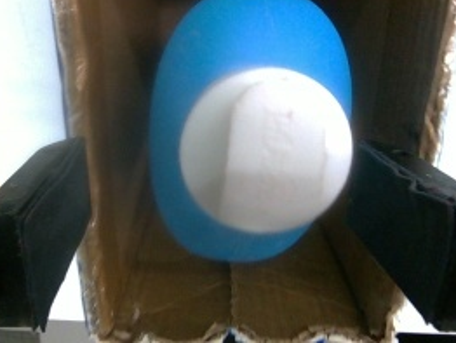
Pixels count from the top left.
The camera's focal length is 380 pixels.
The white cap @ (267, 138) has a width of 1.2 inches.
